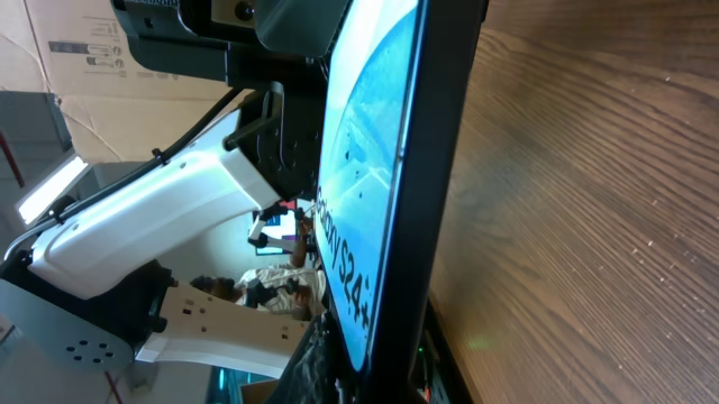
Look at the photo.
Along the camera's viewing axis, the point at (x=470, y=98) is forty centimetres out.
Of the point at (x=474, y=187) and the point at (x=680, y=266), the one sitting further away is the point at (x=474, y=187).
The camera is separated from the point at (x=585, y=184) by twenty-five centimetres.
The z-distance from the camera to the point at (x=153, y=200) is twenty-four centimetres.
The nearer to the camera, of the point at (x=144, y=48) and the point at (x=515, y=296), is the point at (x=144, y=48).
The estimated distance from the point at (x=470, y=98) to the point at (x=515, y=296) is twenty-two centimetres.
